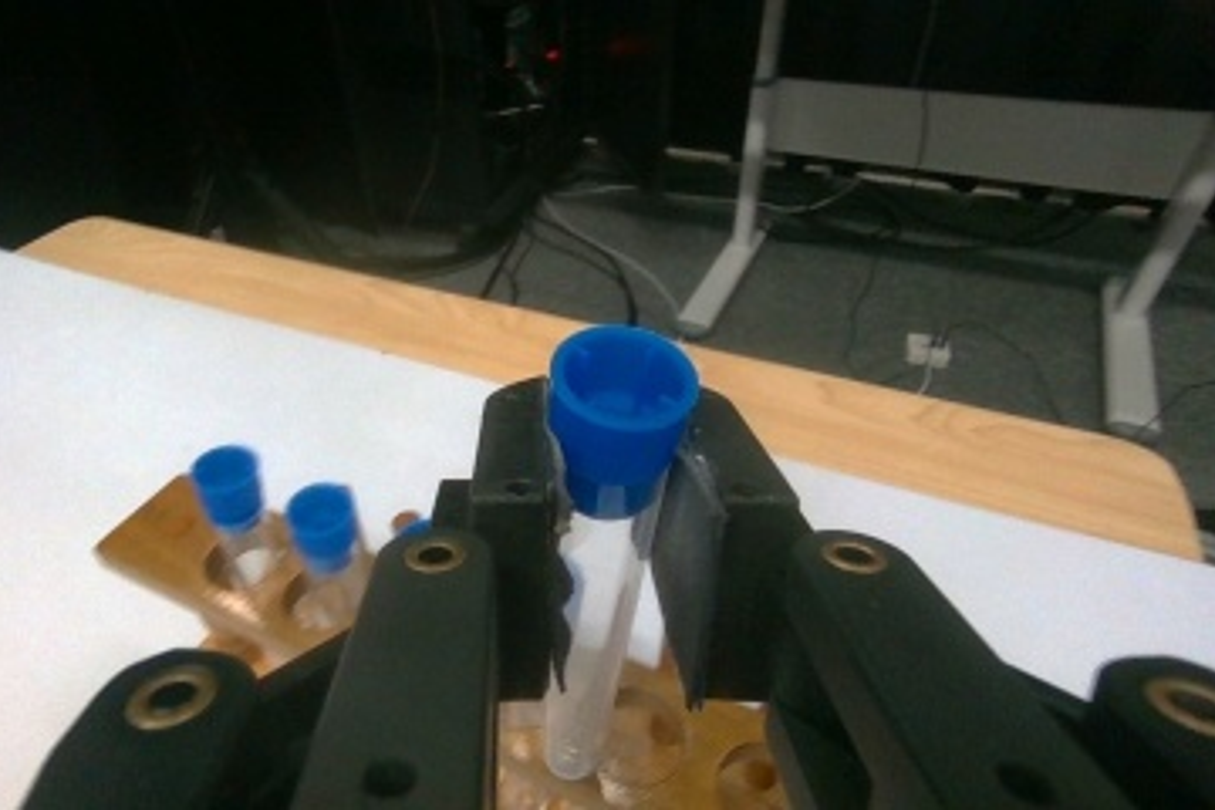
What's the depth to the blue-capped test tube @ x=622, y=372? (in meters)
~0.080 m

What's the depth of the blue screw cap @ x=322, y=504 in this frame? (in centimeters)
~17.8 cm

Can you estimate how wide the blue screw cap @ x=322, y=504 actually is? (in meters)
~0.015 m

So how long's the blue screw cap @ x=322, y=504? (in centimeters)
~2.2 cm

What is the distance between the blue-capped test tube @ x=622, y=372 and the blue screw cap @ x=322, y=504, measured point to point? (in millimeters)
~119 mm

